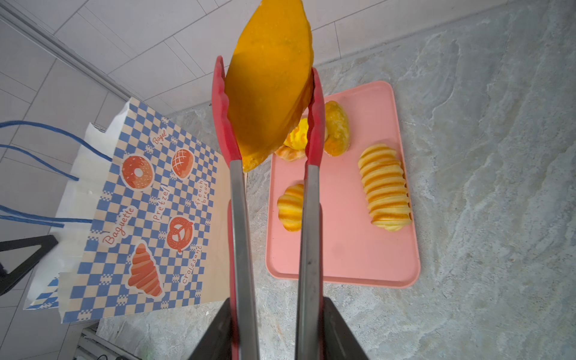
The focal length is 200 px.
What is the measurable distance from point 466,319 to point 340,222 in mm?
207

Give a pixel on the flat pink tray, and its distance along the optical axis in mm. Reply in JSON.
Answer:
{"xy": [343, 259], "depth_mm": 362}

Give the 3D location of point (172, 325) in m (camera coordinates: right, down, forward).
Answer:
(-0.250, 0.291, 0.484)

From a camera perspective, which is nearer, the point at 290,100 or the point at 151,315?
the point at 290,100

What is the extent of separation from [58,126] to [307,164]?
0.852 meters

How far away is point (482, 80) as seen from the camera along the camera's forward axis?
351 mm

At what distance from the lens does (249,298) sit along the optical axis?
0.076 metres

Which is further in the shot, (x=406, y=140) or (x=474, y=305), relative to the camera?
(x=406, y=140)

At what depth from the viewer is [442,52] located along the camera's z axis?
1.298ft

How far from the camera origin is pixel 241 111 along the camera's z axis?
122 millimetres

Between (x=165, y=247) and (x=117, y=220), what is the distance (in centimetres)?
7.3

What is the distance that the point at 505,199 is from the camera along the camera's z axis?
0.293 m

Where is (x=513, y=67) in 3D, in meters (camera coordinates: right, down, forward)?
(0.390, -0.197, 0.337)

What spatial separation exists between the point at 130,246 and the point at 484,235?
494mm

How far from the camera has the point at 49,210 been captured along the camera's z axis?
578 millimetres

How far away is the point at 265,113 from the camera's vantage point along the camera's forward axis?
12.0 cm

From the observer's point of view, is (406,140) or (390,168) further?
(406,140)

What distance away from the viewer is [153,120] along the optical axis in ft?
1.044

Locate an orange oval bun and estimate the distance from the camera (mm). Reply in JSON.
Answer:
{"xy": [268, 87], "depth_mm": 121}
